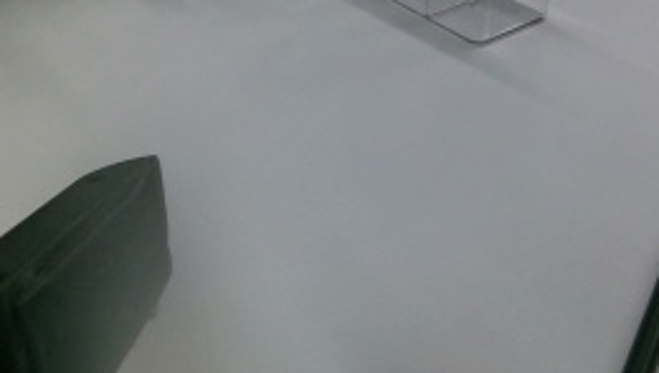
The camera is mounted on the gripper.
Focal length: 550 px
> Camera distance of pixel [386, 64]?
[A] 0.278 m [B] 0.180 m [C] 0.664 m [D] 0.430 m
A
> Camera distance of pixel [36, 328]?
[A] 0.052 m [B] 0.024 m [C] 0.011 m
A
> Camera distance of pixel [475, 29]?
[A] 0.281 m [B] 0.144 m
A
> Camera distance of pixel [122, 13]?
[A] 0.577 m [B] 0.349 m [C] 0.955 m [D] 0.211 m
B
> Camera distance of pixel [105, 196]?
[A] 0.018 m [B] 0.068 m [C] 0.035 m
B
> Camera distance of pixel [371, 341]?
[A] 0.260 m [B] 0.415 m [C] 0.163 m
C
